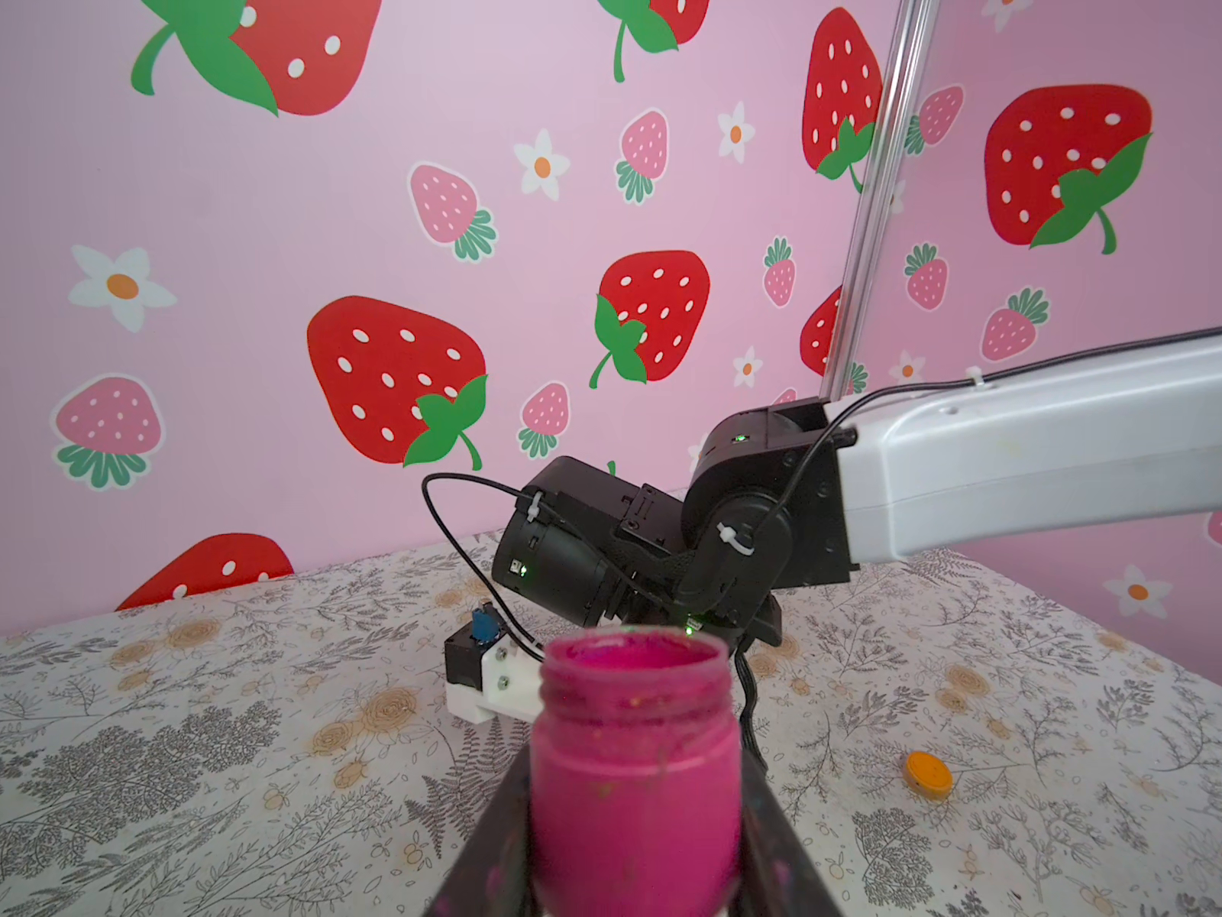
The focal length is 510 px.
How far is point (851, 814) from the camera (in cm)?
35.8
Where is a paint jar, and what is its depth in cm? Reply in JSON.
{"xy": [617, 819], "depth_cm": 6.6}
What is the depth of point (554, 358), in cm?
67.1
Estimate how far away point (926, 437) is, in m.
0.171
